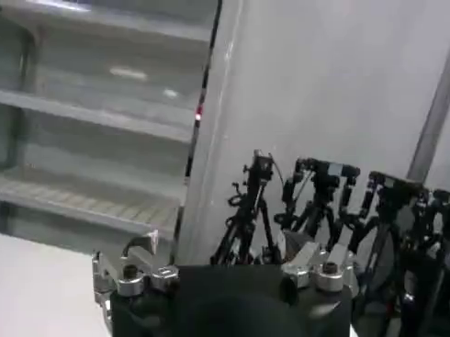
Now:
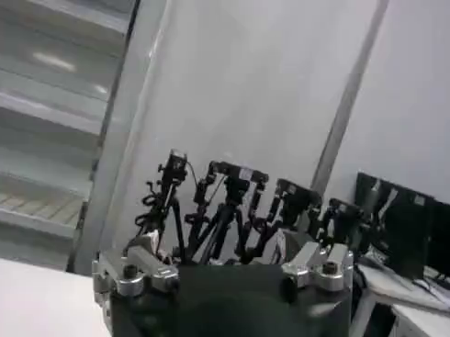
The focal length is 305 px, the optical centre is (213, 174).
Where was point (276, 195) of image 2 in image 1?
[369, 189]
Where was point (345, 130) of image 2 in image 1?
[448, 111]
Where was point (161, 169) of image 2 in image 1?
[246, 170]
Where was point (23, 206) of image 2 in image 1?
[125, 211]
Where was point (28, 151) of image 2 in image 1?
[124, 162]
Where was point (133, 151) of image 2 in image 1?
[216, 153]
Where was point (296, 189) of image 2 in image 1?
[393, 182]
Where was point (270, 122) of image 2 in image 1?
[356, 111]
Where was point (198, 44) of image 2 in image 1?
[273, 40]
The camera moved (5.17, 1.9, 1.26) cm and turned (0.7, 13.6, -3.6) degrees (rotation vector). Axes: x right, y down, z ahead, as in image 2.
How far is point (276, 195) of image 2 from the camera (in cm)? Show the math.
Same point in image 1: (369, 189)
Lens distortion: small
With the camera's turn undone = (369, 189) rotated by (-0.7, -13.6, 3.6) degrees = (285, 198)
Disparity in x = 285 - 276 = 9 px, too small to triangulate
Depth by eye ≈ 145.1 cm
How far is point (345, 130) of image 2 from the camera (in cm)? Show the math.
Same point in image 1: (448, 111)
Lens distortion: too large to triangulate
Depth by eye ≈ 171.7 cm
